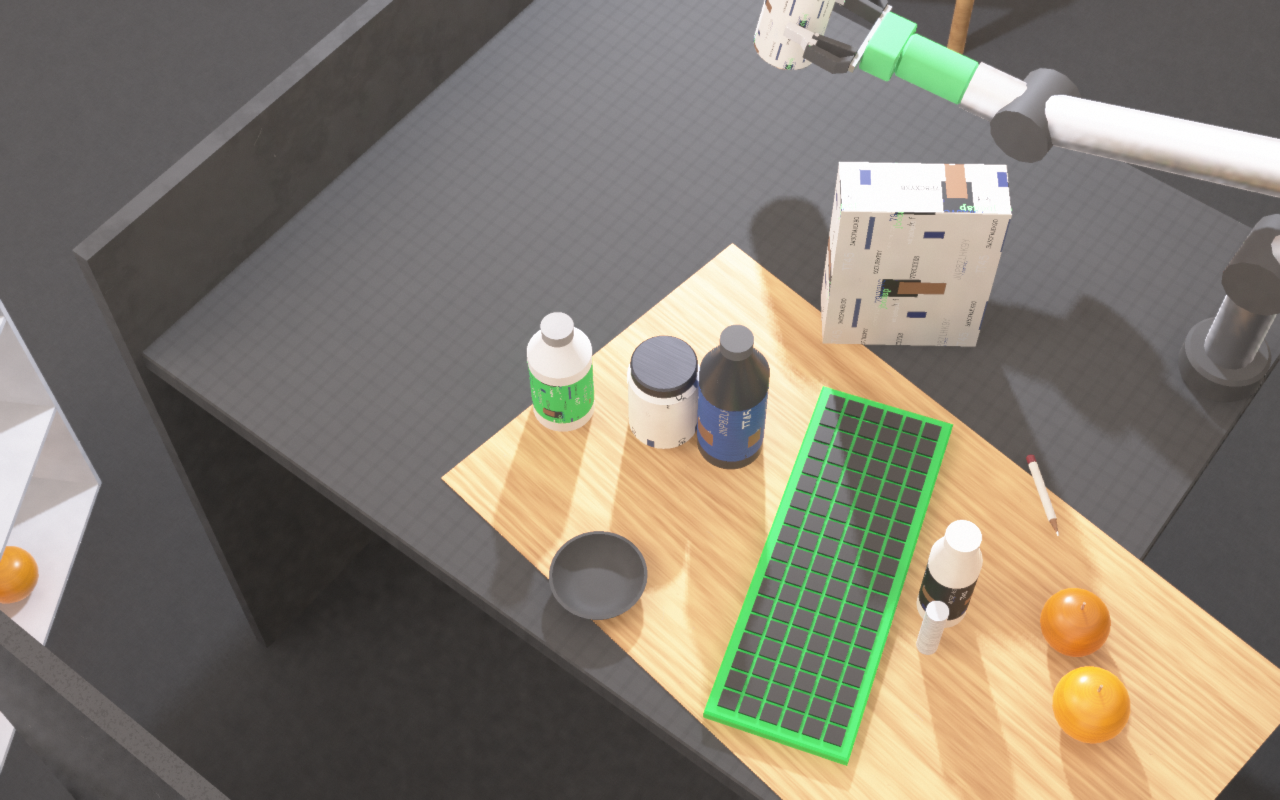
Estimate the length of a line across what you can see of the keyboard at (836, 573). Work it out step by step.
Physical span ≈ 12.9 cm
Edges: (763, 549), (899, 595)
Span in the image = sqrt((899 - 763)^2 + (595 - 549)^2) = 144 px
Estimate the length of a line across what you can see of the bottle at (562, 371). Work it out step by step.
Physical span ≈ 5.8 cm
Edges: (529, 374), (592, 369)
Span in the image = sqrt((592 - 529)^2 + (374 - 369)^2) = 63 px
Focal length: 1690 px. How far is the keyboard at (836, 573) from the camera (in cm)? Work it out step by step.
Distance from the camera = focal length * physical span / span in the image = 1690 * 12.9 / 144 = 151.4 cm
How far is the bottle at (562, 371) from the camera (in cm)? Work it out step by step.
Distance from the camera = focal length * physical span / span in the image = 1690 * 5.8 / 63 = 155.6 cm
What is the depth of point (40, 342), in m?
2.532
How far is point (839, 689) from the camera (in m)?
1.467
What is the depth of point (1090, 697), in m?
1.416
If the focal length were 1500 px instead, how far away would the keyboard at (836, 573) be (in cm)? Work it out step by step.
Distance from the camera = focal length * physical span / span in the image = 1500 * 12.9 / 144 = 134.4 cm
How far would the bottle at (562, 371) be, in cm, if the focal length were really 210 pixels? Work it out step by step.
Distance from the camera = focal length * physical span / span in the image = 210 * 5.8 / 63 = 19.3 cm
